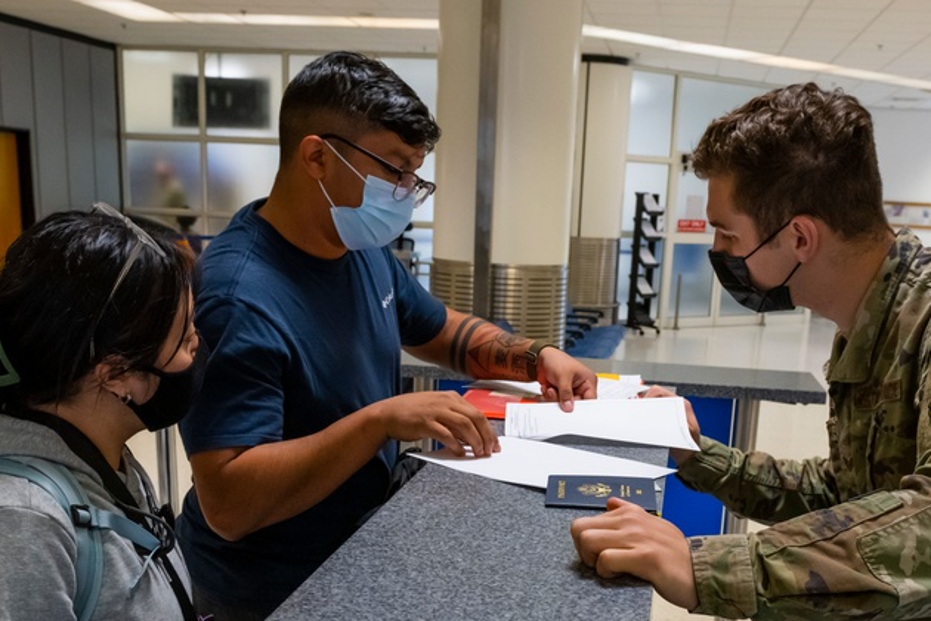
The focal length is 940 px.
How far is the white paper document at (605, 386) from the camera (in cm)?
182.2
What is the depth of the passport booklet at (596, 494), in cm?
112.4
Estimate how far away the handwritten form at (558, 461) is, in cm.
125.8
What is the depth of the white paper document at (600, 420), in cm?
148.2
